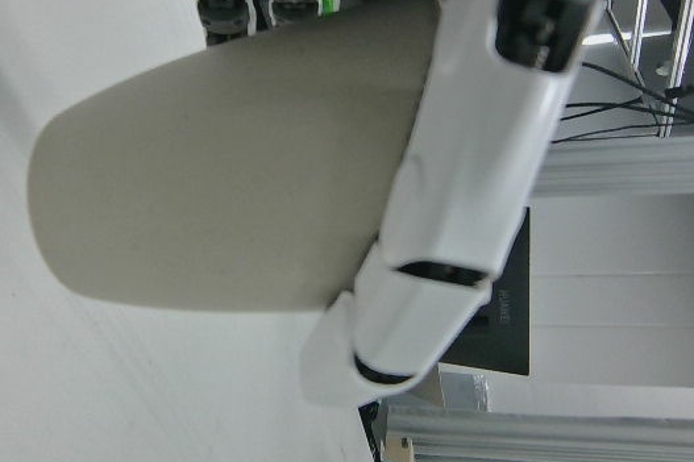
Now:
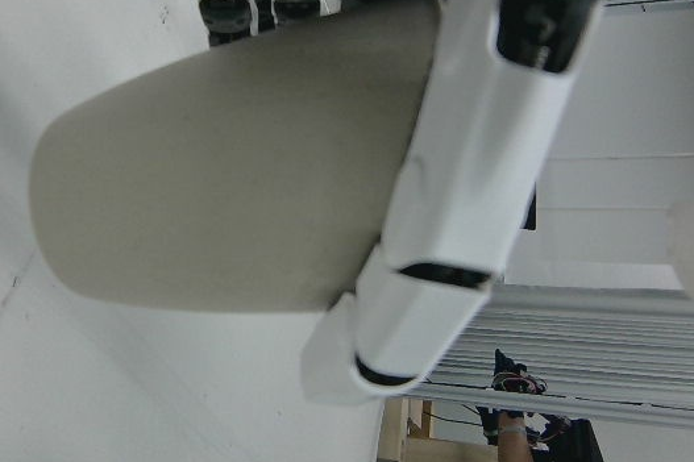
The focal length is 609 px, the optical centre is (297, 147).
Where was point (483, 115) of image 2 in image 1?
moved
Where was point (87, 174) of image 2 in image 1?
moved
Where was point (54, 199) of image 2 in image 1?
moved
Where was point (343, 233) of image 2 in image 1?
moved
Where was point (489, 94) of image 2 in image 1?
moved
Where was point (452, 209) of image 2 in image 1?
moved
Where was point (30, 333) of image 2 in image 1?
out of view
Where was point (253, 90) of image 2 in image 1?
moved
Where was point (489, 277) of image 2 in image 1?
on the gripper
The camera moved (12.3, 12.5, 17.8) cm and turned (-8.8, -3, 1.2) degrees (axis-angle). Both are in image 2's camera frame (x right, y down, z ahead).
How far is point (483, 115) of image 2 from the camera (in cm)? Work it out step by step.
Match in image 1: it moved, so can't triangulate
Depth ≈ 7.7 cm
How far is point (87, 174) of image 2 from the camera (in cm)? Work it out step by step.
Match in image 1: it moved, so can't triangulate
Depth ≈ 13.2 cm
